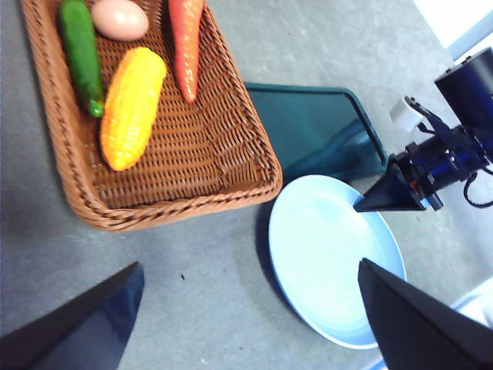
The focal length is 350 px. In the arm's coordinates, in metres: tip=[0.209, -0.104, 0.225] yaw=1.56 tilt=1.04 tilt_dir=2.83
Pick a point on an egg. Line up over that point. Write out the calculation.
Egg: at (120, 18)
Where the gripper would land: (134, 360)
Error right in the picture: about -0.085 m
Error up in the picture: about 0.314 m
Picture right, in the arm's axes = (cos(yaw), sin(yaw)) = (cos(1.56), sin(1.56)) = (0.011, 1.000)
Picture up, in the arm's axes = (-sin(yaw), cos(yaw)) = (-1.000, 0.011)
Move = error right * picture right + error up * picture up = -0.085 * (0.011, 1.000) + 0.314 * (-1.000, 0.011) = (-0.315, -0.082) m
New position = tip + move = (0.209, -0.104) + (-0.315, -0.082) = (-0.106, -0.186) m
Length of the move = sqrt((-0.315)^2 + (-0.082)^2) = 0.325 m
Already lined up (within 0.02 m)? 0.325 >= 0.02, so no
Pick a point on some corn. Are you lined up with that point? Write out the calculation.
Corn: at (132, 106)
Where the gripper would land: (134, 360)
Error right in the picture: about -0.051 m
Error up in the picture: about 0.191 m
Picture right, in the arm's axes = (cos(yaw), sin(yaw)) = (cos(1.56), sin(1.56)) = (0.011, 1.000)
Picture up, in the arm's axes = (-sin(yaw), cos(yaw)) = (-1.000, 0.011)
Move = error right * picture right + error up * picture up = -0.051 * (0.011, 1.000) + 0.191 * (-1.000, 0.011) = (-0.192, -0.049) m
New position = tip + move = (0.209, -0.104) + (-0.192, -0.049) = (0.017, -0.153) m
Length of the move = sqrt((-0.192)^2 + (-0.049)^2) = 0.198 m
Lined up (within 0.02 m)? 0.198 >= 0.02, so no
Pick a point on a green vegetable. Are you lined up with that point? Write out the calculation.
Green vegetable: at (81, 54)
Where the gripper would land: (134, 360)
Error right in the picture: about -0.108 m
Error up in the picture: about 0.251 m
Picture right, in the arm's axes = (cos(yaw), sin(yaw)) = (cos(1.56), sin(1.56)) = (0.011, 1.000)
Picture up, in the arm's axes = (-sin(yaw), cos(yaw)) = (-1.000, 0.011)
Move = error right * picture right + error up * picture up = -0.108 * (0.011, 1.000) + 0.251 * (-1.000, 0.011) = (-0.252, -0.105) m
New position = tip + move = (0.209, -0.104) + (-0.252, -0.105) = (-0.043, -0.209) m
Length of the move = sqrt((-0.252)^2 + (-0.105)^2) = 0.273 m
Lined up (within 0.02 m)? 0.273 >= 0.02, so no
